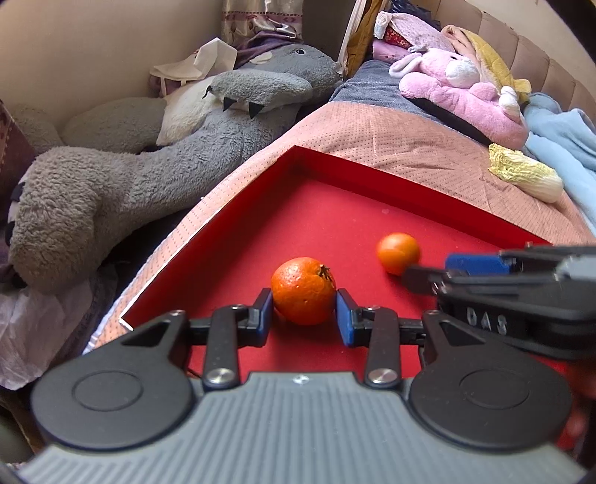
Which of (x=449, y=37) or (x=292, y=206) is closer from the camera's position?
(x=292, y=206)

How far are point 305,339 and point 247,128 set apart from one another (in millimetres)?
660

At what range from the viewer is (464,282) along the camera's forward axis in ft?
0.399

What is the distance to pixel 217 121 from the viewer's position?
687mm

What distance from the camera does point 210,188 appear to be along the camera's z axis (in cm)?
63.0

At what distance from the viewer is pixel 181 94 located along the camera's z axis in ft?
2.531

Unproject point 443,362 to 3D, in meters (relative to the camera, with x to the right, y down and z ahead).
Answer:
(0.037, 0.035, 0.061)

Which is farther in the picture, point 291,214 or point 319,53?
point 319,53

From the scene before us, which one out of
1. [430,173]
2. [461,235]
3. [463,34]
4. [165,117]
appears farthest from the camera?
[463,34]

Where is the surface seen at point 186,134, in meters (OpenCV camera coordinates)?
(-0.333, -0.275, 0.709)

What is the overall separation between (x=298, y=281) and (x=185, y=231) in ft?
0.412

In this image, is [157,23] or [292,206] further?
[157,23]

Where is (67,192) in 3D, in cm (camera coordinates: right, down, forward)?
(-41.7, -6.7, 35.2)

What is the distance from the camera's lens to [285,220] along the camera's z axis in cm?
23.2

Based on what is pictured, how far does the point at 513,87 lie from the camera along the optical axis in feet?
2.808

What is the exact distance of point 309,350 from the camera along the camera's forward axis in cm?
15.6

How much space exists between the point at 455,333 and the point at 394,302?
0.118 meters

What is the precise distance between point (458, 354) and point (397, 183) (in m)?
0.222

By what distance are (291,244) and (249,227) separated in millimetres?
36

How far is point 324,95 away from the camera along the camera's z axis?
3.556ft

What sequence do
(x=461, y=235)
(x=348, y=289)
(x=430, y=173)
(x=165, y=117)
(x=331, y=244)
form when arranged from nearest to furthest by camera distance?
1. (x=348, y=289)
2. (x=331, y=244)
3. (x=461, y=235)
4. (x=430, y=173)
5. (x=165, y=117)

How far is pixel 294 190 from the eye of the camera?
262 millimetres

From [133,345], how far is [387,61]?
4.290 ft
